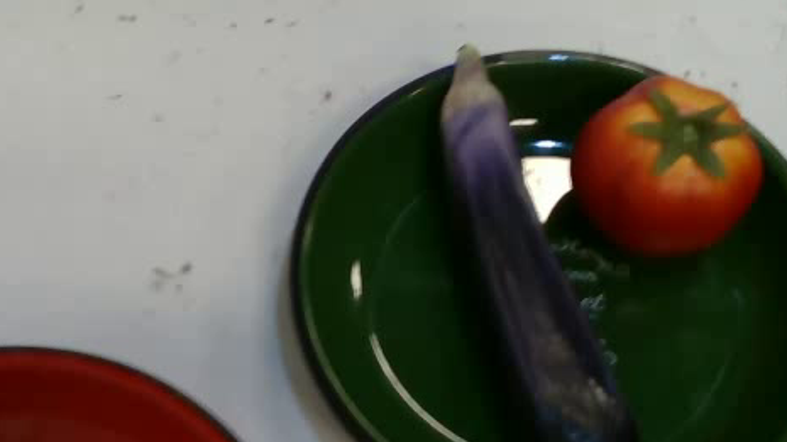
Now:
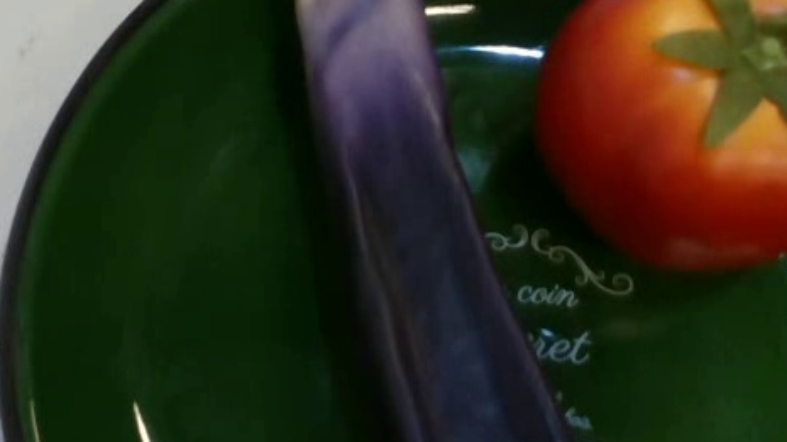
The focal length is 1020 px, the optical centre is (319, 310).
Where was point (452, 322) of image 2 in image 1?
[527, 268]
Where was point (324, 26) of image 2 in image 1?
[456, 128]
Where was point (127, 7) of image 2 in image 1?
[341, 126]
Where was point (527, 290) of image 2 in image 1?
[569, 271]
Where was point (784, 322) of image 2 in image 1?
[718, 290]
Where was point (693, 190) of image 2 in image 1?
[650, 200]
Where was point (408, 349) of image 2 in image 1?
[505, 282]
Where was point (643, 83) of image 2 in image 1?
[623, 149]
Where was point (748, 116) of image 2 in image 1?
[676, 161]
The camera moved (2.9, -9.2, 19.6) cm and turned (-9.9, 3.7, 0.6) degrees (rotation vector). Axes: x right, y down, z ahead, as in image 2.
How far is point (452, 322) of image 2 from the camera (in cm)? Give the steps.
In image 1: (527, 268)
Lens distortion: small
Without the rotation = (527, 268) rotated by (9.9, -3.7, -0.6) degrees = (462, 88)
Disparity in y = 88 − 322 = -234 px
Pixels from centre = 88 − 310 = -222 px
Depth = (focal length × move down − pixels from centre × move ahead) / disparity = (1020 × (-9.2) − (-222) × 19.6) / (-234) = (-9384 − (-4351.2)) / (-234) = -5032.8 / (-234) = 21.5 cm
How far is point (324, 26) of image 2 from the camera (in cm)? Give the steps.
In image 1: (456, 128)
Lens distortion: small
Without the rotation = (456, 128) rotated by (9.9, -3.7, -0.6) degrees = (391, -61)
Disparity in y = -61 − 26 = -87 px
Pixels from centre = -61 − 310 = -371 px
Depth = (focal length × move down − pixels from centre × move ahead) / disparity = (1020 × (-9.2) − (-371) × 19.6) / (-87) = (-9384 − (-7271.6)) / (-87) = -2112.4 / (-87) = 24.3 cm
